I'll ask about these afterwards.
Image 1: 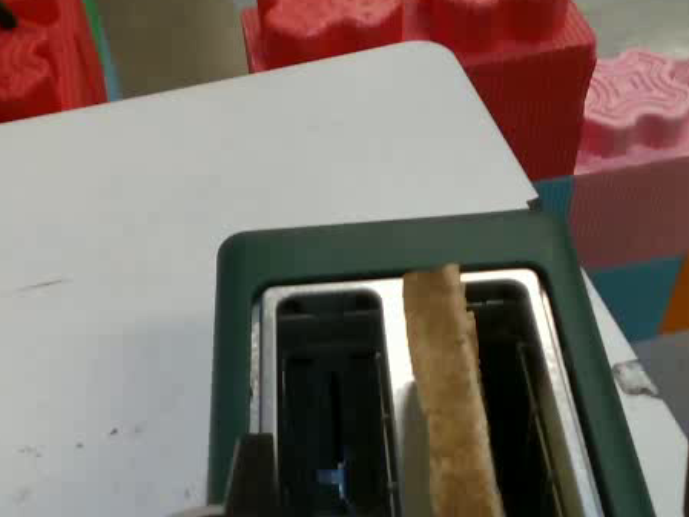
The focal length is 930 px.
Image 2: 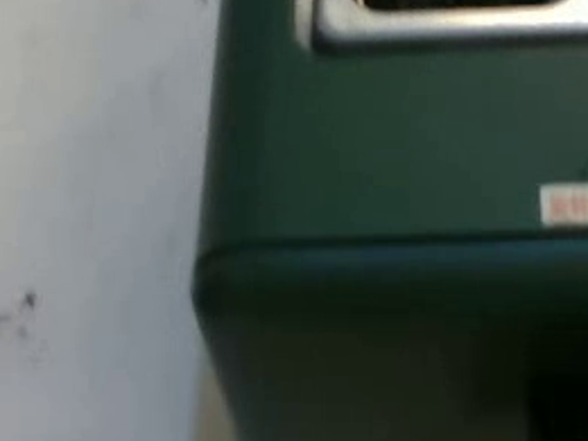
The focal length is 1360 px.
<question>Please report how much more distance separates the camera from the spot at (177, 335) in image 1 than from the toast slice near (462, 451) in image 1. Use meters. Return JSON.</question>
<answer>{"result_m": 0.291}</answer>
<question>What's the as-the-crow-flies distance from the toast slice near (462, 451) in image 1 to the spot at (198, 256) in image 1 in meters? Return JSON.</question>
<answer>{"result_m": 0.355}</answer>
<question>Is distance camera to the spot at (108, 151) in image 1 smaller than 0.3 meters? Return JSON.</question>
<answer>{"result": false}</answer>
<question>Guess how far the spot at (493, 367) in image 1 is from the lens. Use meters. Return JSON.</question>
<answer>{"result_m": 0.303}</answer>
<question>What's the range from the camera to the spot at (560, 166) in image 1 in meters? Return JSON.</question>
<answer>{"result_m": 0.946}</answer>
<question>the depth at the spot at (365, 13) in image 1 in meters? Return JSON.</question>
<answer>{"result_m": 0.815}</answer>
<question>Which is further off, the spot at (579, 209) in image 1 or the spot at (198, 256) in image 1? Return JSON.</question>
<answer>{"result": "spot at (579, 209) in image 1"}</answer>
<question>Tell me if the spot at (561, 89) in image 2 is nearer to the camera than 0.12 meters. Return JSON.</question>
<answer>{"result": false}</answer>
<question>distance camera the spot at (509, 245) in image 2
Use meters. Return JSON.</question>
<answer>{"result_m": 0.174}</answer>
